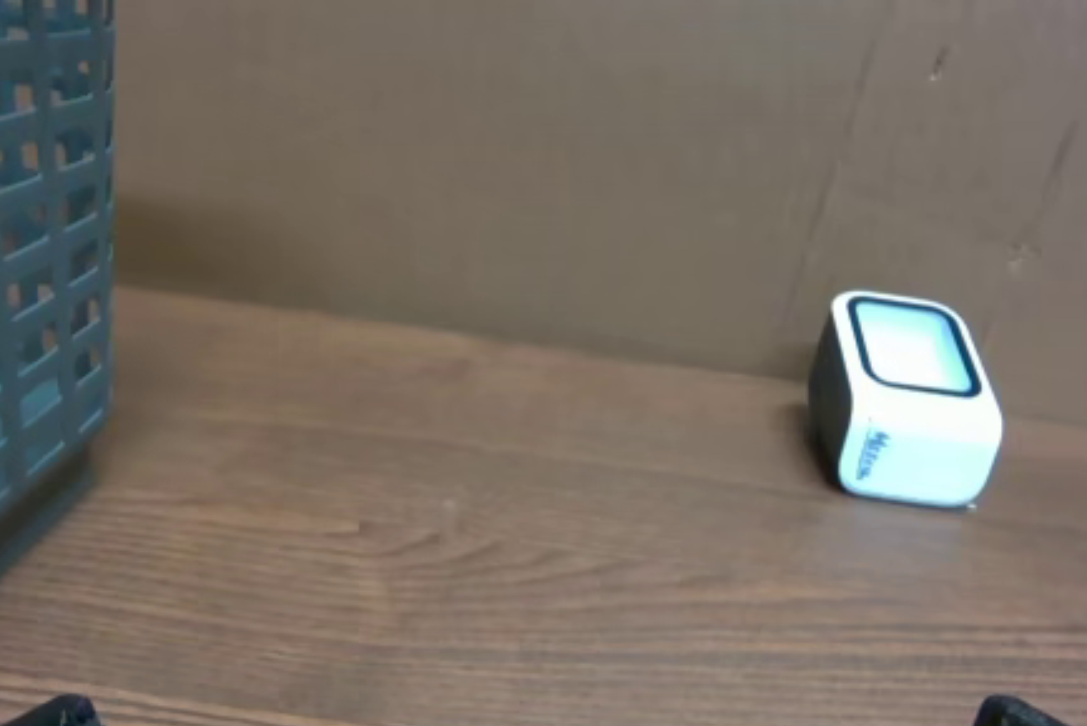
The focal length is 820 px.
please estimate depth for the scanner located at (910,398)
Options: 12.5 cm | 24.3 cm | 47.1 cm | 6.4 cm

47.1 cm

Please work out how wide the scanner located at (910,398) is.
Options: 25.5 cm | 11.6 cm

11.6 cm

